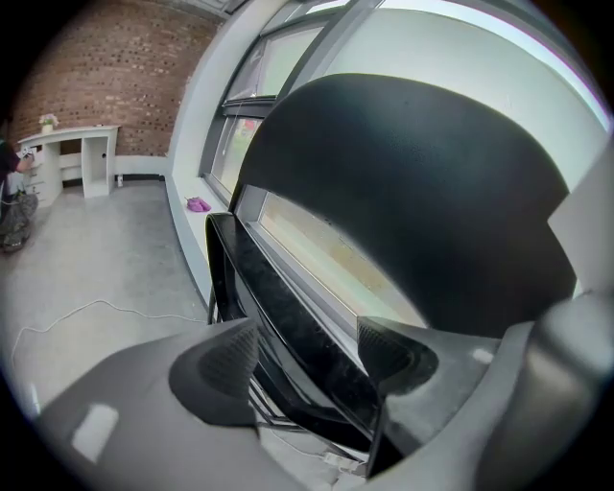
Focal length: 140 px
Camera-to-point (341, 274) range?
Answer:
Roughly 61 cm.
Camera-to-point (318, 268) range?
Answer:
Roughly 67 cm.
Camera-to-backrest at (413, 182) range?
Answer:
Roughly 10 cm.
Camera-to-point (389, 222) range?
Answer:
Roughly 12 cm.
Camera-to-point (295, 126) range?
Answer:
Roughly 16 cm.
